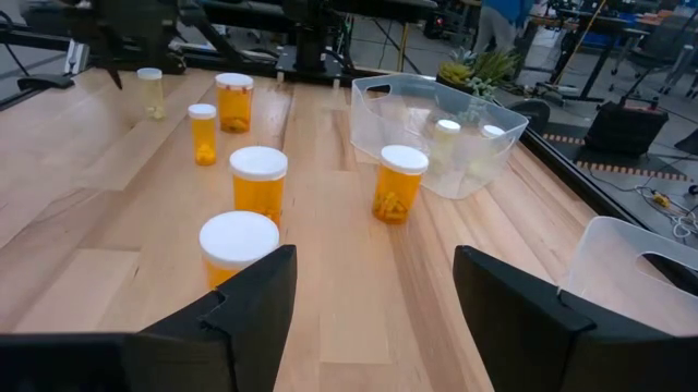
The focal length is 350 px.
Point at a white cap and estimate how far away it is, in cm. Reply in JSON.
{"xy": [238, 234], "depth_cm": 21.3}
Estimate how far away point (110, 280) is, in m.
0.259
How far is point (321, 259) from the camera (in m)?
0.303
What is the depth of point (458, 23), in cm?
363.8
